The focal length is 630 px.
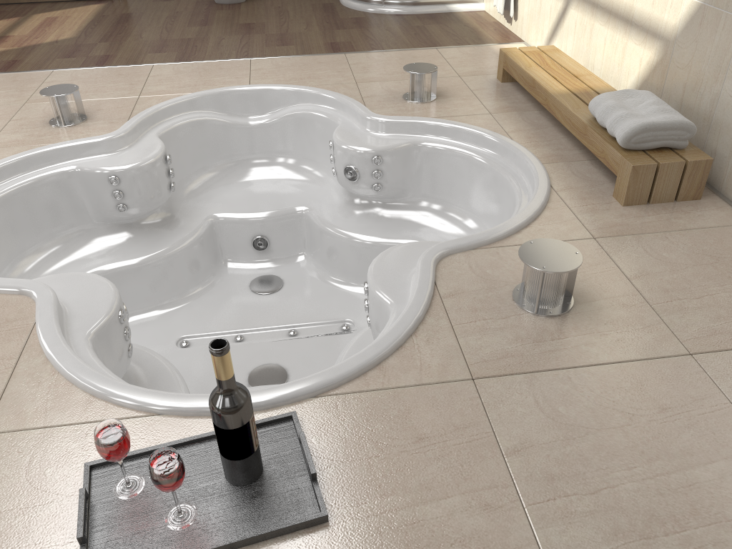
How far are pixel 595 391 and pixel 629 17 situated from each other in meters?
1.76

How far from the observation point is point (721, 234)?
183 cm

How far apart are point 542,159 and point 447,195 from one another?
1.51 feet

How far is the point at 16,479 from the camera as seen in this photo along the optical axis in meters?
1.17

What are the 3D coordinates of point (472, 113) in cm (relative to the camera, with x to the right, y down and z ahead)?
(45, -67, 264)

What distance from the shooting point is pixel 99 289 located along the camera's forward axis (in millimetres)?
1739

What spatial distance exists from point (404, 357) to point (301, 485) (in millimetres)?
401

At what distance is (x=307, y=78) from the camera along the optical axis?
10.0 ft

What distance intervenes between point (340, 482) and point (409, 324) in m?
0.45

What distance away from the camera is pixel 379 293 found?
1711 millimetres

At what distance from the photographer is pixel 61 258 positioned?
8.08ft

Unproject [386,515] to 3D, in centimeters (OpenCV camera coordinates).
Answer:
(4, 42, 109)

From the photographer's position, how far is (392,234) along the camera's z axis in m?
2.62

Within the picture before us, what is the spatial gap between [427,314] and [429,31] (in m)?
2.69

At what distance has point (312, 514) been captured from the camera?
1086mm

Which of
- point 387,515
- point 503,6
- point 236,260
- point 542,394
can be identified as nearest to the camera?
point 387,515

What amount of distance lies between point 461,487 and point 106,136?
1.99 m

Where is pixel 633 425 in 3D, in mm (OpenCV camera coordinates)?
(527, 298, 1248)

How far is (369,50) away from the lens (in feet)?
11.3

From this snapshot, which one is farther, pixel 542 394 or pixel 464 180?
pixel 464 180

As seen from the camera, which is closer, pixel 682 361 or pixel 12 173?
pixel 682 361

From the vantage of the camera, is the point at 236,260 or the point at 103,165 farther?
the point at 236,260

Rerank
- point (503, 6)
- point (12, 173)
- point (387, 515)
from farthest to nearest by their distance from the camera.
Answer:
point (503, 6), point (12, 173), point (387, 515)
